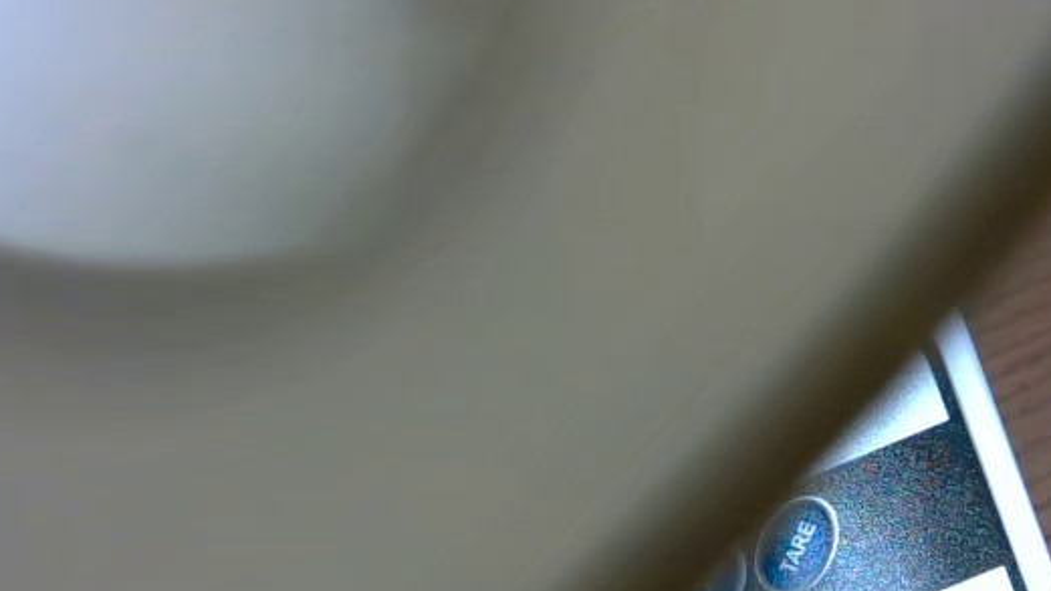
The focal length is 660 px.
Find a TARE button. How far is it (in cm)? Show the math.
Position in the image: (797, 545)
Opposite edges: (760, 533), (833, 558)
Span in the image = √((833 − 760)² + (558 − 533)²) = 77 px
Real span ≈ 1.1 cm
Depth = focal length × real span ÷ span in the image = 660 × 1.1 ÷ 77 = 9.4 cm
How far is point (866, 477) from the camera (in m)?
0.094
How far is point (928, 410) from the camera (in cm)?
9.3
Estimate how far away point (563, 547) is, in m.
0.096
